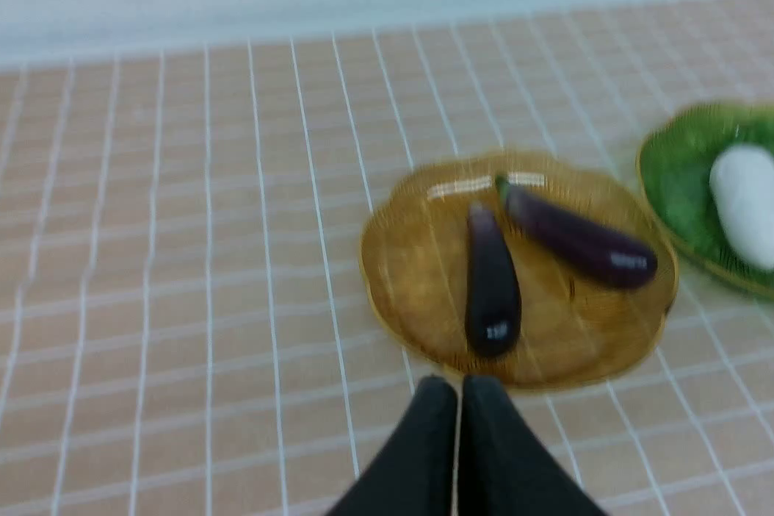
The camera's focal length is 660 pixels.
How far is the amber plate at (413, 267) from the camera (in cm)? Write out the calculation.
True size ≈ 24.1 cm
Edges: (371, 216), (665, 321)
Size in pixels = √((665 - 371)² + (321 - 216)²) = 312 px
Distance from the camera = focal length × true size / size in pixels = 660 × 24.1 / 312 = 51.0 cm
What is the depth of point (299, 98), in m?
0.701
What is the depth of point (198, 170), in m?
0.628
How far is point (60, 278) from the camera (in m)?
0.540
